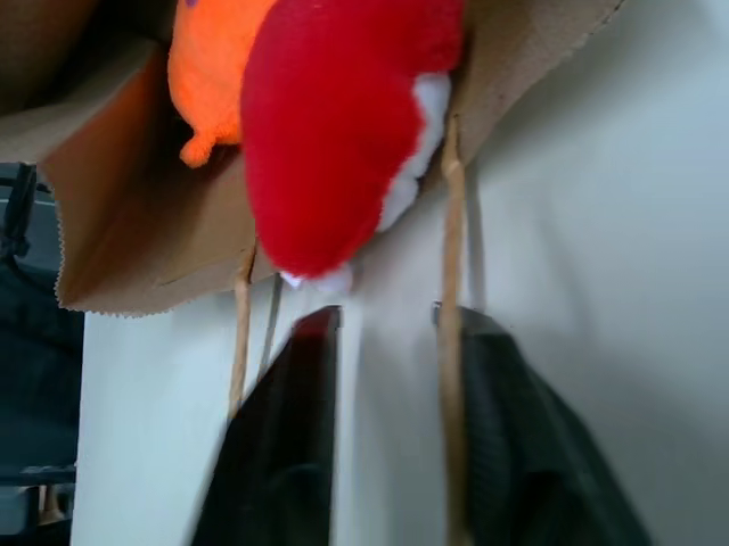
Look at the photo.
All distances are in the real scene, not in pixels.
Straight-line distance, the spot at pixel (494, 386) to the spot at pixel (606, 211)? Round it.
~2in

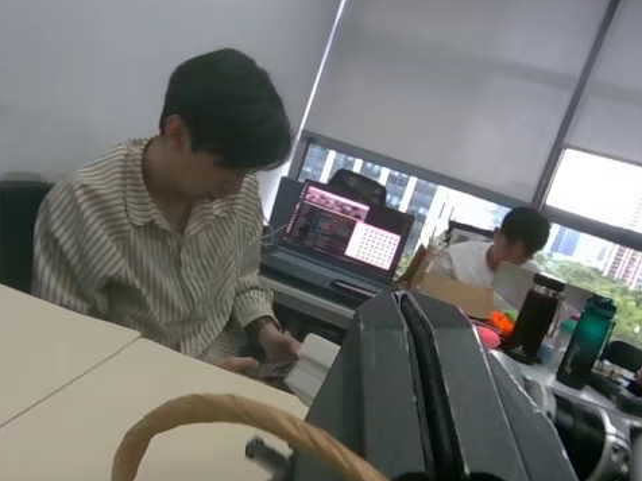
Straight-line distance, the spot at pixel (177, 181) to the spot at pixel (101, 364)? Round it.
~14in

